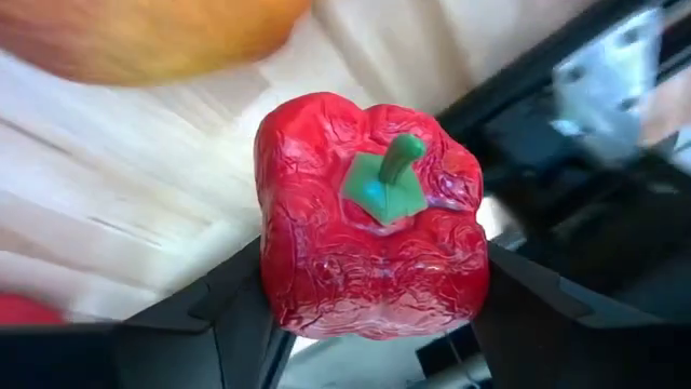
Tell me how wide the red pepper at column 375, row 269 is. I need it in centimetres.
Something like 5 cm.
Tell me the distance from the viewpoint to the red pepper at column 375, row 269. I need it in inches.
Roughly 3 in.
